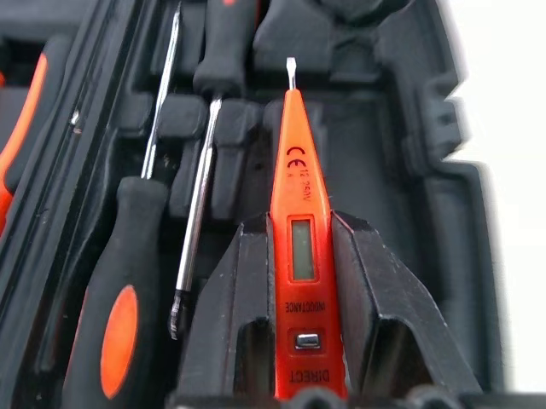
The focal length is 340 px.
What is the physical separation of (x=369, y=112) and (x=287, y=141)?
66 millimetres

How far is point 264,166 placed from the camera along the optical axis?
12.9 centimetres

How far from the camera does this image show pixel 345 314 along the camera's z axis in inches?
3.02

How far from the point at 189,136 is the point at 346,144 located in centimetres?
6.6

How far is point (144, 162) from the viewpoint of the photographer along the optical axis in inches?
5.04

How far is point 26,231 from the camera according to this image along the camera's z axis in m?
0.110

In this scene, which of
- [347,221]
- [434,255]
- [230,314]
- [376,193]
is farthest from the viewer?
[376,193]

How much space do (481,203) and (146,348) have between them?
0.118 meters

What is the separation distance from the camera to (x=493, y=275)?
0.103 m

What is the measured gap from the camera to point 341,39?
156 mm

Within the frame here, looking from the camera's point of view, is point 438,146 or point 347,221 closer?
point 347,221

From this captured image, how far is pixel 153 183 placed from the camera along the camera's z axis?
12.3 cm

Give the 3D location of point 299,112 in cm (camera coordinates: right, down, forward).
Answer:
(0.9, -3.0, 10.8)

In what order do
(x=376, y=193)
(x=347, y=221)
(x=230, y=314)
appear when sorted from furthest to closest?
1. (x=376, y=193)
2. (x=347, y=221)
3. (x=230, y=314)

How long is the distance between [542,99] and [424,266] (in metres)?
0.118

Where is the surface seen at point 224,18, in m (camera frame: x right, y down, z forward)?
(-0.021, -0.084, 0.149)

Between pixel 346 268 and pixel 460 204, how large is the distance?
62mm

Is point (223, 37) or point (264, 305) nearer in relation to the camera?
point (264, 305)

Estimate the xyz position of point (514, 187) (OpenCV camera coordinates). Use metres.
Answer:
(0.107, -0.009, 0.146)

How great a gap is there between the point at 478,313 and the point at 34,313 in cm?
13.4

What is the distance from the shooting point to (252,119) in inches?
5.21

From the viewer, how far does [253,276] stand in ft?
0.221

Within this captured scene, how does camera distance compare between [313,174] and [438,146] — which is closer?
[313,174]
